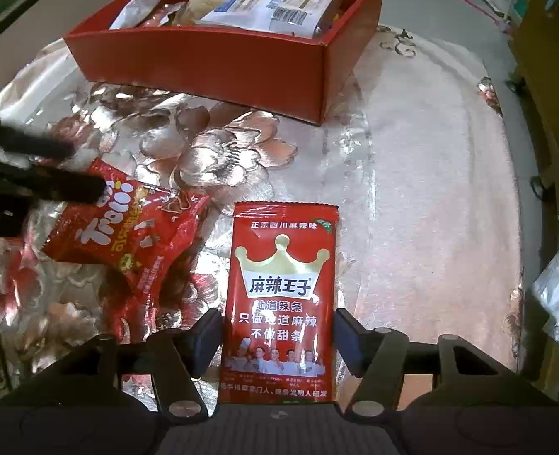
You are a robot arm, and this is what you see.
- estimated depth of the spot at [55, 282] (cm): 17.7
- the spot at [162, 226] camera depth (cm): 17.0
- distance between the spot at [294, 99] and the spot at [191, 301] (cm): 14.6
- depth at the spot at [66, 325] (cm): 16.4
- depth to the spot at [191, 301] (cm): 16.6
- camera depth of the spot at [224, 255] (cm): 17.6
- camera range to the spot at [294, 99] (cm): 19.9
- distance between the spot at [55, 282] and the spot at [162, 226] (cm): 10.1
